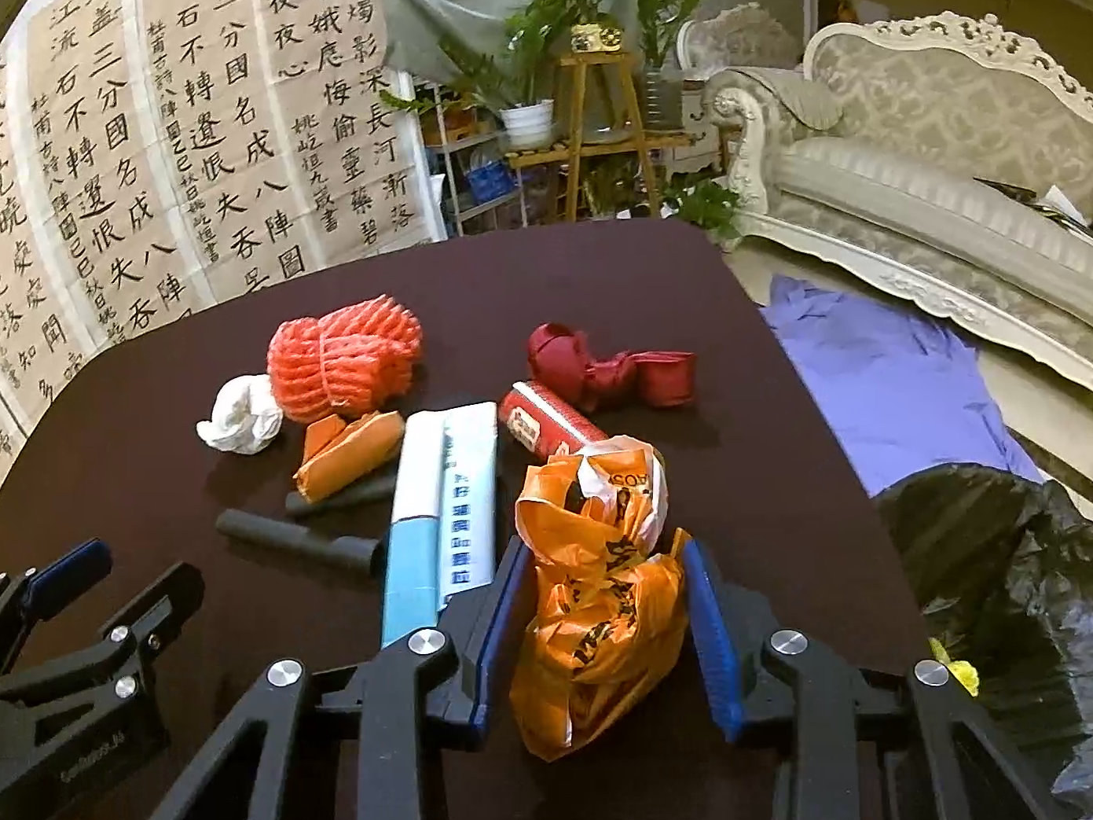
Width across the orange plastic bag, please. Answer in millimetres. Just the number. 31
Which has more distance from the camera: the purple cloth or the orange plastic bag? purple cloth
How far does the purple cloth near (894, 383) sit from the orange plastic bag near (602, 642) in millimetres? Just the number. 1283
